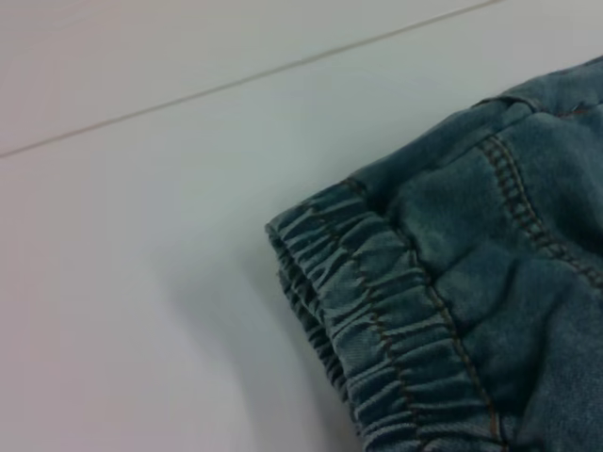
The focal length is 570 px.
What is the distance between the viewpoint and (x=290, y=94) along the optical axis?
1.039 feet

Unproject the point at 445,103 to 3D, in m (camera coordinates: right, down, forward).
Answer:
(0.081, -0.068, 0.312)

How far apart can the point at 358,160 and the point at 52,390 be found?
6.71 inches

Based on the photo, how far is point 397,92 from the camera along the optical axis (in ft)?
1.04

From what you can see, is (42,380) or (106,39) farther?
(106,39)

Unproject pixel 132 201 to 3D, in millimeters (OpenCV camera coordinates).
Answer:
(-77, -13, 273)

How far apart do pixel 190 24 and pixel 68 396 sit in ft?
0.77

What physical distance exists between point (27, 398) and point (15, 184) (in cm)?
11.1

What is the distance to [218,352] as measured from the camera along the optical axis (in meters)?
0.23

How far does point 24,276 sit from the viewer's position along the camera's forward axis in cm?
25.1

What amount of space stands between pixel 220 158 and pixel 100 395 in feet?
0.41

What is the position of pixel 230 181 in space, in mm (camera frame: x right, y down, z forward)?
(-32, -24, 280)

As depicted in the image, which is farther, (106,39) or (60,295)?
(106,39)

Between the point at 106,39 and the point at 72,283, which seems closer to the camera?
the point at 72,283

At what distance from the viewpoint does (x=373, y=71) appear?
32.8 cm

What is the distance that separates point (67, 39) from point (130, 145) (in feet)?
0.34

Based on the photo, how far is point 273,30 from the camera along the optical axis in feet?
1.15

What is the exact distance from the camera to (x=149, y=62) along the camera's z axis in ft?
1.09

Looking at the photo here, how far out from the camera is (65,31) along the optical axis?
352 millimetres

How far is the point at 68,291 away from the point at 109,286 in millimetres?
17

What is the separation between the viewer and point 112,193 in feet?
0.91
